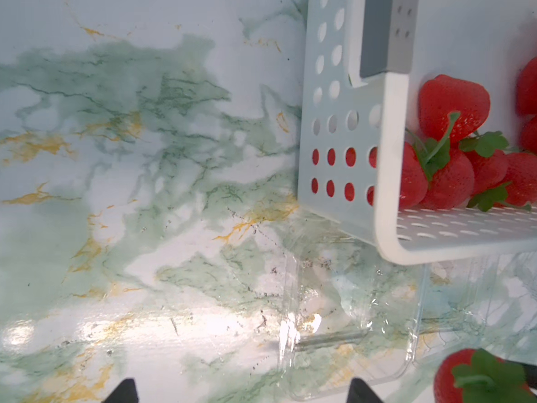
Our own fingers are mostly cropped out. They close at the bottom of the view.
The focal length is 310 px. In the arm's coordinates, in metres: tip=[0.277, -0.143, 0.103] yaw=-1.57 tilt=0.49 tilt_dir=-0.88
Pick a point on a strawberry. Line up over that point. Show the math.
Strawberry: pixel (485, 399)
Where the gripper would land: (175, 290)
Error right in the image: about 0.118 m
Error up in the image: about -0.031 m
Image right, in the arm's axes = (cos(yaw), sin(yaw)) = (cos(-1.57), sin(-1.57)) = (0.001, -1.000)
Image up, in the arm's axes = (-sin(yaw), cos(yaw)) = (1.000, 0.001)
Move = error right * image right + error up * image up = 0.118 * (0.001, -1.000) + (-0.031) * (1.000, 0.001) = (-0.031, -0.118) m
Target = tip + move = (0.277, -0.143) + (-0.031, -0.118) = (0.246, -0.261) m
Length of the move = sqrt((-0.031)^2 + (-0.118)^2) = 0.122 m
Lined up already (within 0.02 m)? 0.122 >= 0.02, so no
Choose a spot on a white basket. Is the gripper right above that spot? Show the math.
White basket: pixel (473, 30)
Where the gripper would land: (175, 290)
Error right in the image: about 0.218 m
Error up in the image: about 0.157 m
Image right, in the arm's axes = (cos(yaw), sin(yaw)) = (cos(-1.57), sin(-1.57)) = (0.001, -1.000)
Image up, in the arm's axes = (-sin(yaw), cos(yaw)) = (1.000, 0.001)
Move = error right * image right + error up * image up = 0.218 * (0.001, -1.000) + 0.157 * (1.000, 0.001) = (0.157, -0.218) m
Target = tip + move = (0.277, -0.143) + (0.157, -0.218) = (0.434, -0.361) m
Length of the move = sqrt(0.157^2 + (-0.218)^2) = 0.269 m
Lined up (within 0.02 m)? 0.269 >= 0.02, so no
